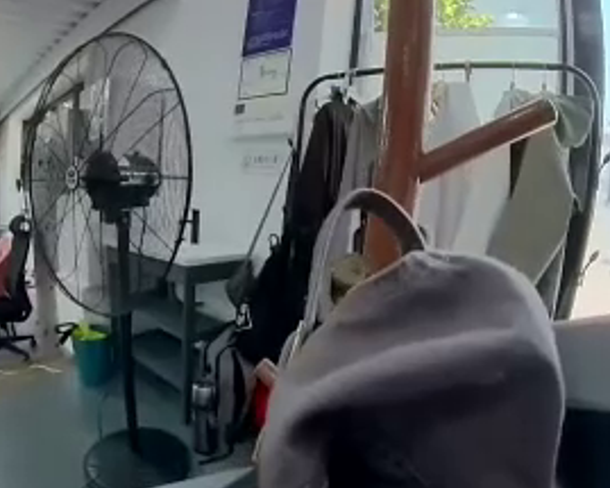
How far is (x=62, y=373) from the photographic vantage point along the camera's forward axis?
1.61m

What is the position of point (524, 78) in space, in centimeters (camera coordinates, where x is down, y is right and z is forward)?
(-52.5, 66.4, 93.2)

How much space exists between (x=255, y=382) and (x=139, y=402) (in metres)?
0.64

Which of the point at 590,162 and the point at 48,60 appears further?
the point at 48,60

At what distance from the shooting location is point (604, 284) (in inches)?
42.27

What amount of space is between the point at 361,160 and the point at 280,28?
877 millimetres

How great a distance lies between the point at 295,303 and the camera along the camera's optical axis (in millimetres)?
1111

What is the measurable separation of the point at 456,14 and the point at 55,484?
2492mm

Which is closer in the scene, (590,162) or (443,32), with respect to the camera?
(590,162)

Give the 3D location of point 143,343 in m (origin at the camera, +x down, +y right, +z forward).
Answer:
(0.535, -0.897, 1.726)

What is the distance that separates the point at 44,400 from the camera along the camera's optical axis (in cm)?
134.0

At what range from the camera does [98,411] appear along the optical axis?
4.322ft

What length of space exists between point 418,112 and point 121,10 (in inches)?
117.06

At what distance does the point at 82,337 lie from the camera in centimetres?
146.5

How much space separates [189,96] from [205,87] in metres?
0.14

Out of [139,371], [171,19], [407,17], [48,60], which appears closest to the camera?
[407,17]

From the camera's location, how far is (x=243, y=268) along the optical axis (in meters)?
1.40

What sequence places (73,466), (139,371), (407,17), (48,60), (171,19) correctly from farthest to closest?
(48,60)
(171,19)
(139,371)
(73,466)
(407,17)

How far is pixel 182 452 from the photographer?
1080 millimetres

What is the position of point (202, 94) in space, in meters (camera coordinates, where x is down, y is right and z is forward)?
(-0.800, -0.524, 1.736)

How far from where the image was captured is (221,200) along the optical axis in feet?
5.50

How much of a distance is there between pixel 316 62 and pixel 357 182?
66.5 centimetres

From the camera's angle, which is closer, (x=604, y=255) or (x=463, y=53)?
(x=604, y=255)
